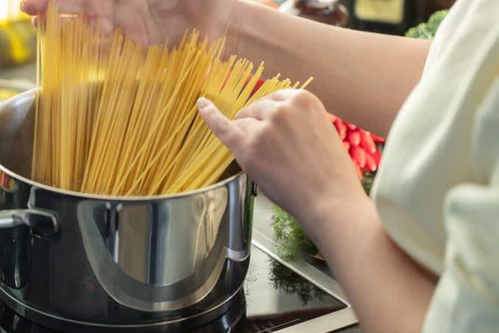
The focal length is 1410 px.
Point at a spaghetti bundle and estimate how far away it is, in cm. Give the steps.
Pixel: (133, 109)
Edges: (36, 109), (305, 85)
Span in pixels = √((305 - 36)² + (109 - 85)²) = 270 px
True span ≈ 23.7 cm
Depth = focal length · true span / span in pixels = 1410 · 23.7 / 270 = 123.8 cm
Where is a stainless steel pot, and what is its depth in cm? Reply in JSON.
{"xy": [102, 239], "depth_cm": 111.7}
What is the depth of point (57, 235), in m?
1.121
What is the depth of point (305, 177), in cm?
105.4
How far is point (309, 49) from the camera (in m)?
1.325
